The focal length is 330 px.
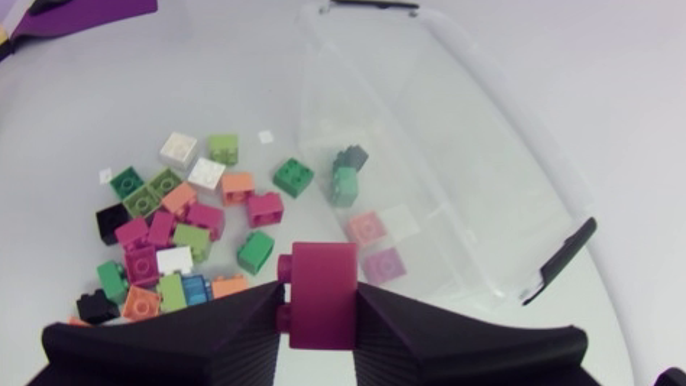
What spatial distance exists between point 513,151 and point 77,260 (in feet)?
1.487

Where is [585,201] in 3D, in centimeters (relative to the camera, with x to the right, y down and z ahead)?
(21.8, 0.6, 23.7)

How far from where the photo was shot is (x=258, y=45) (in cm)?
48.1

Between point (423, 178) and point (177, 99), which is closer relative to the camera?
point (423, 178)

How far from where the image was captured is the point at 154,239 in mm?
256

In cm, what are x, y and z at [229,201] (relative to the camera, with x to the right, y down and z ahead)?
(-11.7, 0.9, 32.5)

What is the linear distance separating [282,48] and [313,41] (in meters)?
0.290

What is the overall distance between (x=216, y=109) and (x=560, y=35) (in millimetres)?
568

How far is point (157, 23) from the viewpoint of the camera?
0.458 meters

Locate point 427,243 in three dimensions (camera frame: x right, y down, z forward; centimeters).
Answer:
(5.4, 3.2, 20.2)

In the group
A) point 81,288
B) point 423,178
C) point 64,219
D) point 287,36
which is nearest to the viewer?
point 423,178

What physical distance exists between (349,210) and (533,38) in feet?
1.599

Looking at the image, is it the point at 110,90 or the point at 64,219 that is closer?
the point at 64,219

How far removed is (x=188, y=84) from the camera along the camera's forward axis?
40.0 cm

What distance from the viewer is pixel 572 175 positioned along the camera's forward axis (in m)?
0.247

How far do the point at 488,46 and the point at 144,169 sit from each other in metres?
0.637

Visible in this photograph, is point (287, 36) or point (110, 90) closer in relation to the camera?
point (110, 90)

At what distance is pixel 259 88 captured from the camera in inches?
16.86

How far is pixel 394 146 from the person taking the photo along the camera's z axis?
0.638 feet

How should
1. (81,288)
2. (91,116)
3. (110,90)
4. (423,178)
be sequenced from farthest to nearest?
(110,90) → (91,116) → (81,288) → (423,178)

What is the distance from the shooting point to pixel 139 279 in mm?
250

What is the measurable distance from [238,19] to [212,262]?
44.4 cm

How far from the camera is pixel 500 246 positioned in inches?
13.05
